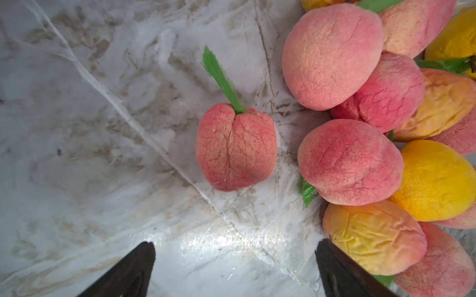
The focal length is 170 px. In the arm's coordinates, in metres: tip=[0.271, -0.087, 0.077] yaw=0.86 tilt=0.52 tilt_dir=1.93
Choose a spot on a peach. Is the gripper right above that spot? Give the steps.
Peach: at (237, 143)
Spot straight below the gripper: (217, 209)
Error right in the picture ≈ 0.004 m
Error up in the picture ≈ 0.056 m
Picture right, in the arm's axes = (cos(yaw), sin(yaw)) = (cos(0.86), sin(0.86)) = (0.652, 0.758)
Picture up, in the arm's axes = (-sin(yaw), cos(yaw)) = (-0.758, 0.652)
Move = error right × picture right + error up × picture up = 0.004 × (0.652, 0.758) + 0.056 × (-0.758, 0.652) = (-0.040, 0.040) m
Target = tip + move = (0.271, -0.087) + (-0.040, 0.040) = (0.231, -0.047) m
Distance to move = √((-0.040)² + 0.040²) = 0.057 m
Lined up (within 0.02 m)? 0.057 ≥ 0.02, so no
